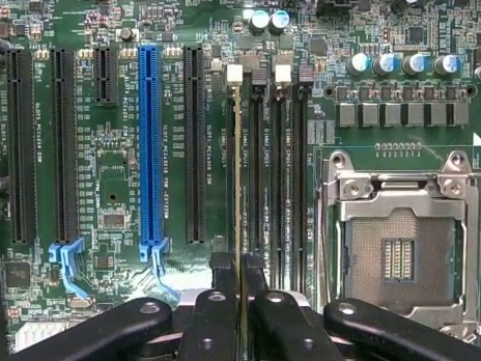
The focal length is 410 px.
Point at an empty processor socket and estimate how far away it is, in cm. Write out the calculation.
Location: (399, 252)
Edges: (333, 239), (478, 240)
Apparent size = √((478 − 333)² + (240 − 239)²) = 145 px
Real size ≈ 6.9 cm
Depth = focal length × real size ÷ apparent size = 410 × 6.9 ÷ 145 = 19.5 cm
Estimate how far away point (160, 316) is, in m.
0.092
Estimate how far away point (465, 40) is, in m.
0.190
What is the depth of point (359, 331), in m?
0.089
